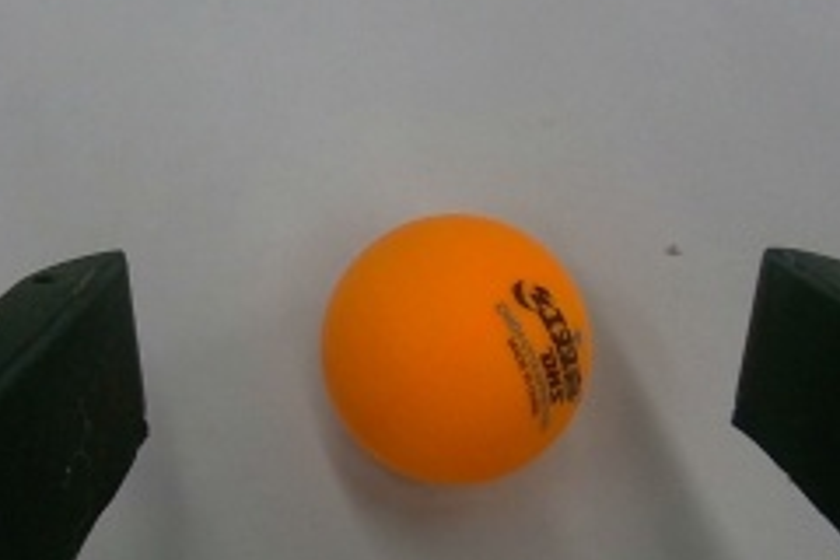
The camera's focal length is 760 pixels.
<question>Before I do anything, I need to know how wide the small orange plastic ball is.
A: 4 centimeters
B: 8 centimeters</question>
<answer>A</answer>
<question>Is it the small orange plastic ball or the white table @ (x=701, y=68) that's closer to the camera?
A: the white table
B: the small orange plastic ball</question>
<answer>B</answer>
